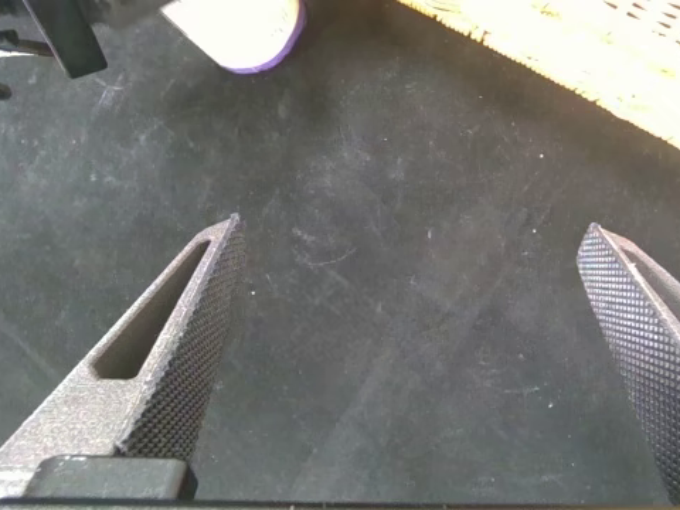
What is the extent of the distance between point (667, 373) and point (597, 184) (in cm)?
16.8

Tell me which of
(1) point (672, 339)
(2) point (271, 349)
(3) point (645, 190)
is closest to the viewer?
(1) point (672, 339)

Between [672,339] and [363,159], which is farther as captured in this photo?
[363,159]

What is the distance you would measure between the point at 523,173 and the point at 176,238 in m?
0.21

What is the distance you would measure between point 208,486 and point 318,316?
0.12 meters

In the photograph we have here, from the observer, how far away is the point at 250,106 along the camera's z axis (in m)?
0.28

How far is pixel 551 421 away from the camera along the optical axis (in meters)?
0.23

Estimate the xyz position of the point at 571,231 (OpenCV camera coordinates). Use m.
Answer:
(0.121, -0.012, 0.230)

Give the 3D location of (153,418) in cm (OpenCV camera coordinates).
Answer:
(-3.3, 2.9, 8.4)

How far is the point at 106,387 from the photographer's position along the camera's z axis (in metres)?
0.09

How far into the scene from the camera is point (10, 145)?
1.084 feet

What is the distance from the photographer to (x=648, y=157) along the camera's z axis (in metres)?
0.22

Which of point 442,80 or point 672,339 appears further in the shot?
point 442,80

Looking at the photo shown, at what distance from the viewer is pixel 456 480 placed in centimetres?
24.3

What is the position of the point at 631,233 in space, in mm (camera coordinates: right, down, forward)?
(148, -11, 221)

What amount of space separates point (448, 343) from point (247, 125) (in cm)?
17.5

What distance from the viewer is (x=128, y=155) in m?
0.30

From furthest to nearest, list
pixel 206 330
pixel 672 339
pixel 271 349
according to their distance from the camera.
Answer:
1. pixel 271 349
2. pixel 206 330
3. pixel 672 339

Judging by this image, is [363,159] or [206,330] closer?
[206,330]

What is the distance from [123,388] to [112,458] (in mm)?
15

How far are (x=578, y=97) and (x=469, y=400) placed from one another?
0.17 meters

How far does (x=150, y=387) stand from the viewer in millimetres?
86

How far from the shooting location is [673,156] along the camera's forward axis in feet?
0.71
